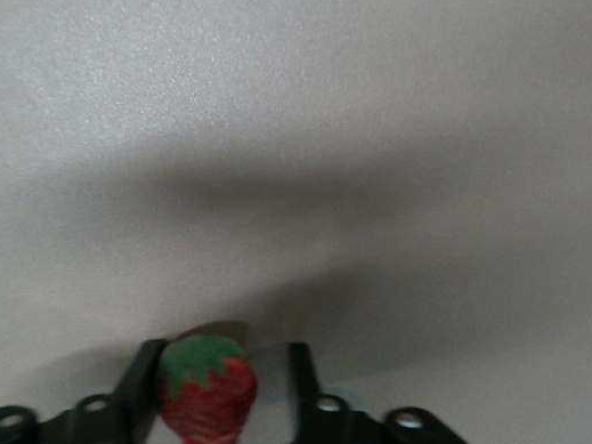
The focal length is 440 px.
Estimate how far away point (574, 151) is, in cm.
14.8
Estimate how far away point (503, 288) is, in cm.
15.4
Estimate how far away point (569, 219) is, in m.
0.152
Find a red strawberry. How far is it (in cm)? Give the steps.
Location: (208, 406)
Endpoints: (182, 440), (225, 334)
Size in pixels = √((225 − 182)² + (440 − 334)²) = 114 px
Actual size ≈ 3.2 cm
Depth = focal length × actual size / size in pixels = 440 × 3.2 / 114 = 12.4 cm
